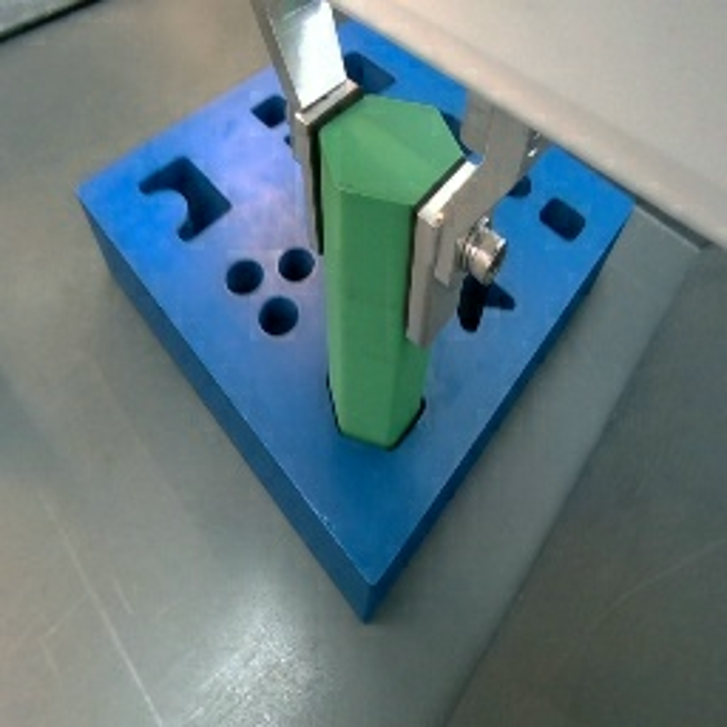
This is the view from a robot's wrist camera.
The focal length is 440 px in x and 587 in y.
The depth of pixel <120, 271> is 24.5 centimetres.
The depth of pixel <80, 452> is 22.8 centimetres.
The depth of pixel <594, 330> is 27.3 centimetres.
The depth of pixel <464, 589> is 20.2 centimetres.
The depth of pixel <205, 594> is 19.9 centimetres.
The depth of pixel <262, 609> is 19.7 centimetres.
